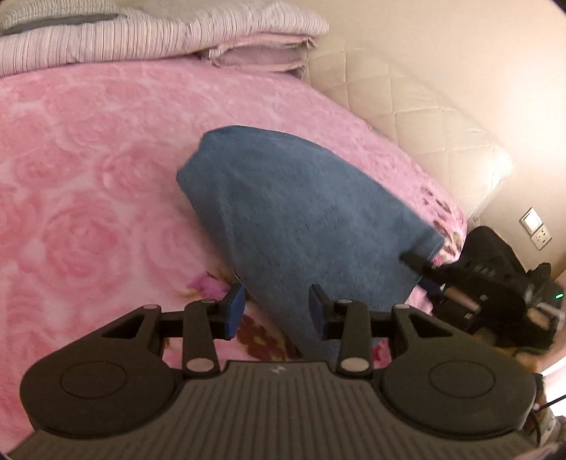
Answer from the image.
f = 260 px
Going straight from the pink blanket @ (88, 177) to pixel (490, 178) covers 1016 mm.
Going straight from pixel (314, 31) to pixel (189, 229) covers 862 mm.
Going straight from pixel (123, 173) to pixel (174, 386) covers 278 mm.
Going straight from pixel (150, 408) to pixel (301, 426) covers 33 mm.
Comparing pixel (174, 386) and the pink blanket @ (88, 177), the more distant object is the pink blanket @ (88, 177).
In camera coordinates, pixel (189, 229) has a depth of 246 mm.
